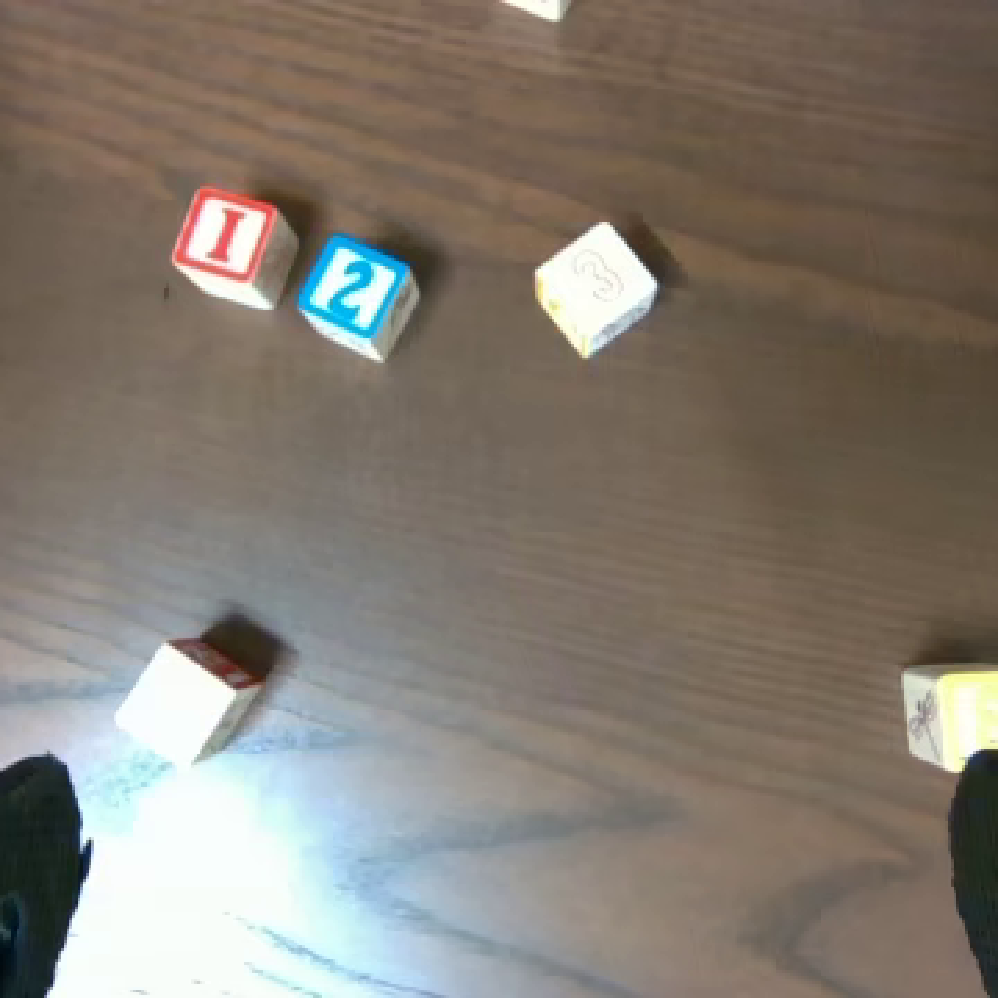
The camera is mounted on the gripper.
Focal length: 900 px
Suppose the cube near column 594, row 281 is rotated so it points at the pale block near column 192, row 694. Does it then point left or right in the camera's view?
Left.
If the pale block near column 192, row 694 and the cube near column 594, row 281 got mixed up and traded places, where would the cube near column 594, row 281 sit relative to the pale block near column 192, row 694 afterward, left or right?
Left.
